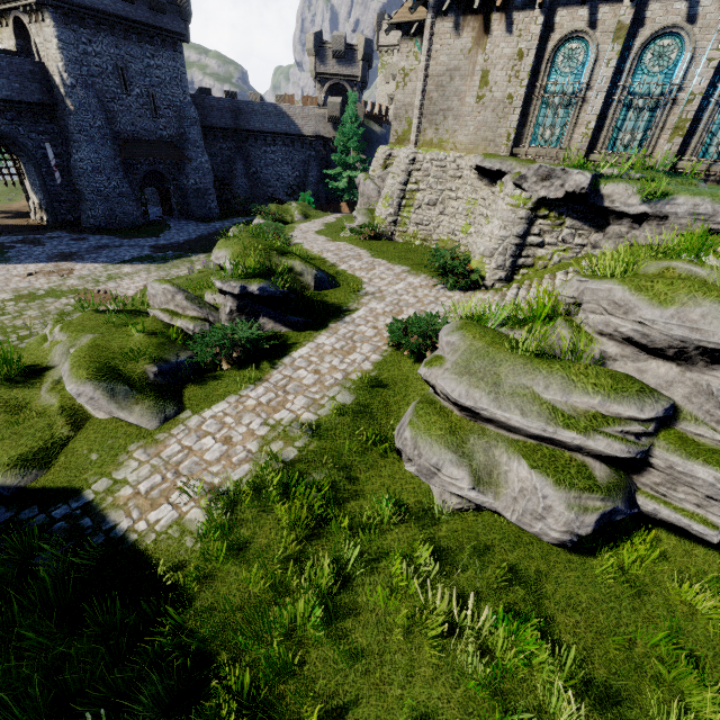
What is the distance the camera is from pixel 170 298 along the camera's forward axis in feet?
34.6

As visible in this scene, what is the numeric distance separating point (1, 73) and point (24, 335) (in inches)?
979

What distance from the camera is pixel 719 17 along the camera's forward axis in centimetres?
1197

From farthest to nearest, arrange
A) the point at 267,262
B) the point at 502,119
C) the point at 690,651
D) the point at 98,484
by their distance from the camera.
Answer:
the point at 502,119 → the point at 267,262 → the point at 98,484 → the point at 690,651

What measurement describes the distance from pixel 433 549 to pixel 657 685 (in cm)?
292

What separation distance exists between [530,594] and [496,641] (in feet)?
2.98

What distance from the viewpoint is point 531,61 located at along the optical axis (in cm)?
1466

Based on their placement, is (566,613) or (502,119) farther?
(502,119)

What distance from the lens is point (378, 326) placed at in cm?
1101

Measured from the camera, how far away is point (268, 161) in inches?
1592

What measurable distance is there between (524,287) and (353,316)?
601 cm

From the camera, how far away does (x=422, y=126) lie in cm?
1825

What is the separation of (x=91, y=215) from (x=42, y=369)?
28754 mm

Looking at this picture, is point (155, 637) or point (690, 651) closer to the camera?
point (155, 637)

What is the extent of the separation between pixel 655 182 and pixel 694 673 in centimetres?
1312

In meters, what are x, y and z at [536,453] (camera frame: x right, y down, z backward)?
(2.57, 1.37, -5.25)

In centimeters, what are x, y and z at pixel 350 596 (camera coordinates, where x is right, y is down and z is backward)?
(-13, 330, -502)

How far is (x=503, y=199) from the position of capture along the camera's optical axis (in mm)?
12938

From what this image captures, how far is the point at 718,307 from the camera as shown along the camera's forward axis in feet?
16.0

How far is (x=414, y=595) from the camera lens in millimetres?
5059

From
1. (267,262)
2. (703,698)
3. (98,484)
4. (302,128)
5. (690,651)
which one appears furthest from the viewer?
(302,128)

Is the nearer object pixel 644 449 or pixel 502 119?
pixel 644 449

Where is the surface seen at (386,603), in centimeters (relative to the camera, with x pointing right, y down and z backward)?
(37, 337, -498)
